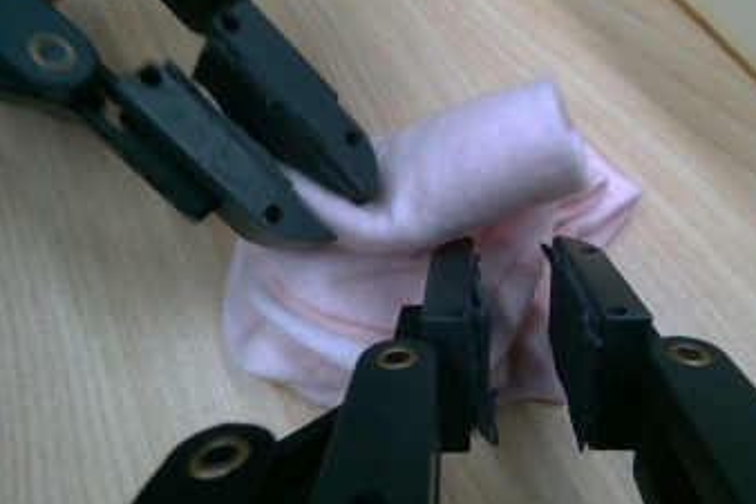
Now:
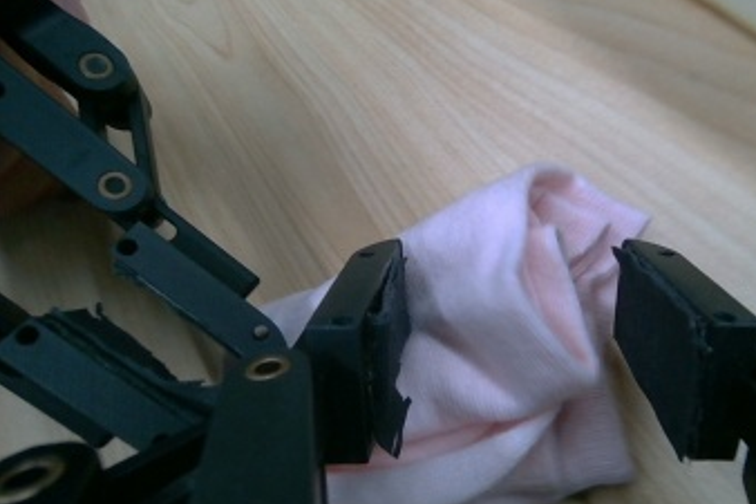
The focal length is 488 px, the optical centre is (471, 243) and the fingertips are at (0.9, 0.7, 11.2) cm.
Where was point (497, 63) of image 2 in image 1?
[500, 28]
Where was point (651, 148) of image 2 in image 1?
[631, 133]
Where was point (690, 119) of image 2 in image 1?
[667, 113]
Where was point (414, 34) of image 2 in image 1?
out of view
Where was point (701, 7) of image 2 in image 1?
[689, 16]
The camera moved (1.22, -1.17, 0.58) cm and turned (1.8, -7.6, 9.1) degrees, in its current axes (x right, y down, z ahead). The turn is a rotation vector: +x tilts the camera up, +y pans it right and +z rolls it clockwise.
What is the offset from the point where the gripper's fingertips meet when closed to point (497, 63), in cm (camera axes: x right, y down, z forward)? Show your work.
Same point in image 1: (500, 28)
Lens distortion: small
Without the rotation = (500, 28) rotated by (-1.8, 7.6, -9.1) degrees = (531, 37)
Disparity in x = 531 - 497 = 34 px
Pixels from centre = 531 - 471 = 60 px
Depth = (focal length × move right - pixels from centre × move ahead) / disparity = (488 × 1.22 - 60 × 0.58) / 34 = (595.36 - 34.8) / 34 = 560.56 / 34 = 16.5 cm
Right of the camera = (x - centre x) × depth / focal length = (497 - 471) × 16.5 / 488 = 0.9 cm
Down from the camera = (y - centre y) × depth / focal length = (63 - 243) × 16.5 / 488 = -6.1 cm
From the fingertips = (right, down, depth) - fingertips = (0.9, -6.1, 16.5) - (0.9, 0.7, 11.2) = (0.0, -6.8, 5.3) cm
Is that point where the fingertips would close? no
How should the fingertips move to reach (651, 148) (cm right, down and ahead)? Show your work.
Same point in image 1: (631, 133)
Lens distortion: small
Without the rotation = (631, 133) rotated by (-1.8, 7.6, -9.1) degrees = (685, 114)
Disparity in x = 685 - 651 = 34 px
Pixels from centre = 685 - 471 = 214 px
Depth = (focal length × move right - pixels from centre × move ahead) / disparity = (488 × 1.22 - 214 × 0.58) / 34 = (595.36 - 124.12) / 34 = 471.24 / 34 = 13.9 cm
Right of the camera = (x - centre x) × depth / focal length = (651 - 471) × 13.9 / 488 = 5.1 cm
Down from the camera = (y - centre y) × depth / focal length = (148 - 243) × 13.9 / 488 = -2.7 cm
From the fingertips = (right, down, depth) - fingertips = (5.1, -2.7, 13.9) - (0.9, 0.7, 11.2) = (4.2, -3.4, 2.7) cm
Is that point where the fingertips would close? no
